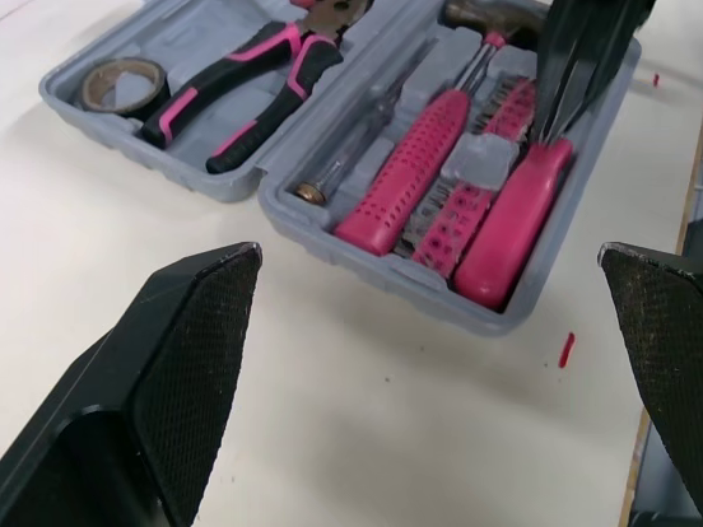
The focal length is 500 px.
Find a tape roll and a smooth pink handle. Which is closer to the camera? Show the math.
Tape roll: at (99, 94), depth ≈ 24.7 cm
Smooth pink handle: at (484, 278), depth ≈ 19.2 cm
Depths: 19.2 < 24.7
Answer: smooth pink handle
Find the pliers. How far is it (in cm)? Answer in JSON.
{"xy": [306, 42], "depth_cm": 26.4}
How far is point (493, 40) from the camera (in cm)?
27.7
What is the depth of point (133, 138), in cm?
22.5
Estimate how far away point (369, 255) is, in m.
0.193
